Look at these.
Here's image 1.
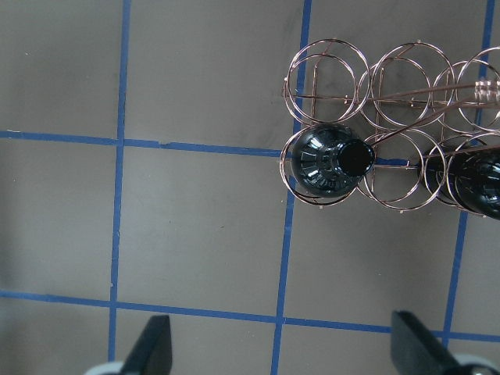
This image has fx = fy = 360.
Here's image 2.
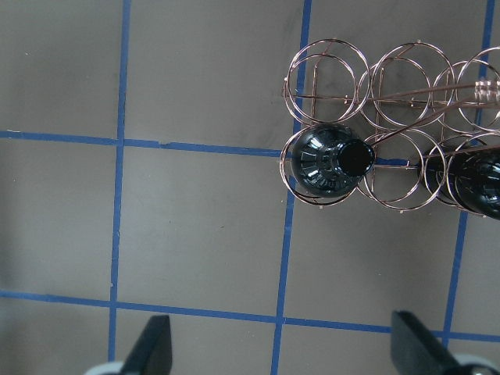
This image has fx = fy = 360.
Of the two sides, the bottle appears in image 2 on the right.
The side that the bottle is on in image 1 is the right.
